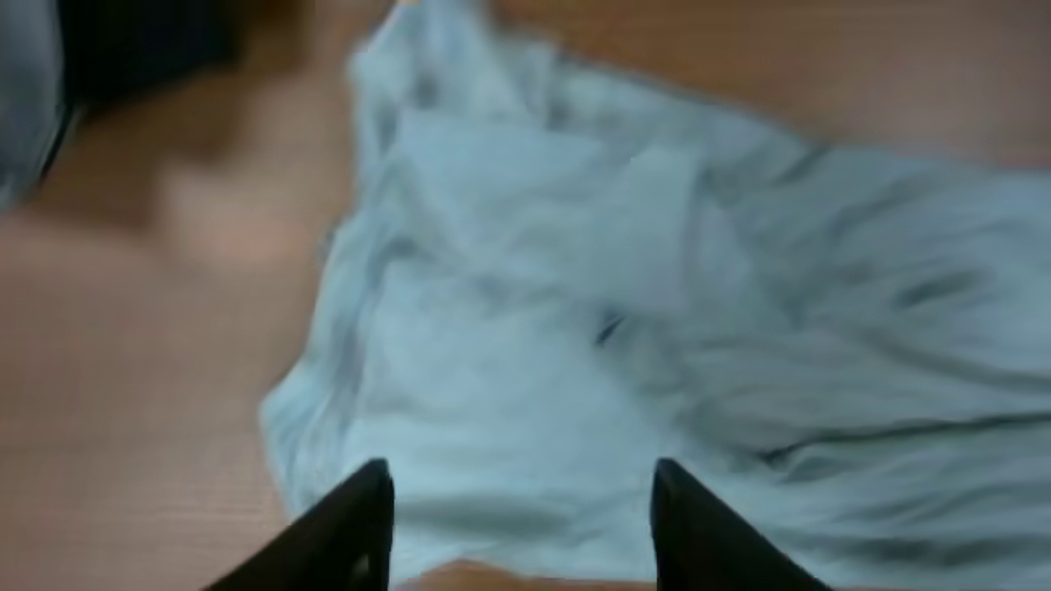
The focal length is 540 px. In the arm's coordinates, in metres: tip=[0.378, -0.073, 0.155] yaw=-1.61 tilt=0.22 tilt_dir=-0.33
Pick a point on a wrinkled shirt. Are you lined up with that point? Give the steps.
Wrinkled shirt: at (656, 279)
Where the gripper would land: (502, 282)
Error right in the picture ≈ 0.075 m
Error up in the picture ≈ 0.001 m
Picture right, in the arm's axes = (cos(yaw), sin(yaw)) = (cos(-1.61), sin(-1.61)) = (-0.039, -0.999)
Picture up, in the arm's axes = (-sin(yaw), cos(yaw)) = (0.999, -0.039)
Move = error right × picture right + error up × picture up = 0.075 × (-0.039, -0.999) + 0.001 × (0.999, -0.039) = (-0.002, -0.075) m
Target = tip + move = (0.378, -0.073) + (-0.002, -0.075) = (0.376, -0.148) m
Distance to move = √((-0.002)² + (-0.075)²) = 0.075 m
Lined up (within 0.02 m)? 0.075 ≥ 0.02, so no
